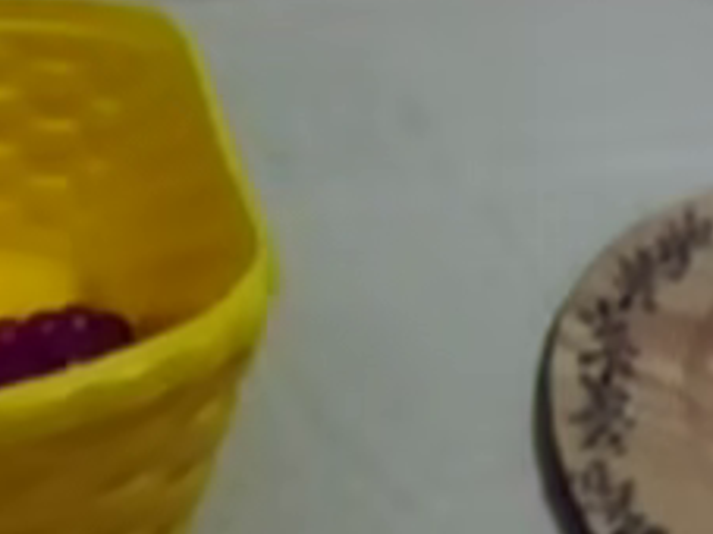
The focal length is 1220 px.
### I wonder if pixel x=73, y=400 is further away from the camera than pixel x=416, y=70.
1. No
2. Yes
1.

### Give me the range from the camera to pixel x=80, y=328.
1. 1.460 m
2. 0.593 m
3. 0.378 m
4. 0.930 m
3.

### Estimate the camera's range to pixel x=579, y=230.
1. 0.519 m
2. 0.994 m
3. 0.271 m
1.

### Could you work out the distance between pixel x=73, y=400 and pixel x=249, y=64?
1. 0.686 m
2. 1.188 m
3. 0.229 m
4. 0.396 m
4.

### Tell me the distance between the camera and pixel x=513, y=359.
1. 1.226 m
2. 0.740 m
3. 0.446 m
3.

### Camera-to-pixel x=161, y=205 range?
1. 0.408 m
2. 0.860 m
3. 0.592 m
4. 1.248 m
1.

### How much distance separates the camera from pixel x=249, y=64?
1. 0.627 m
2. 1.093 m
3. 1.905 m
4. 3.322 m
1.

